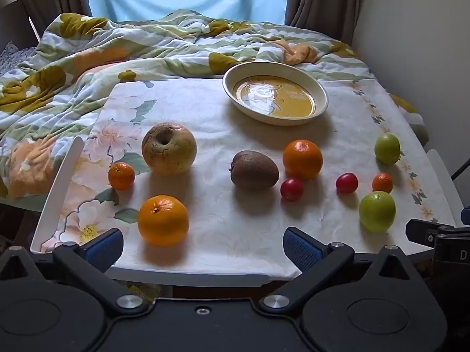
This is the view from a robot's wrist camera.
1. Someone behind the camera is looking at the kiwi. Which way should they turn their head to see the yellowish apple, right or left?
left
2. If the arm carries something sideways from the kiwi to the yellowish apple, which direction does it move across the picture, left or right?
left
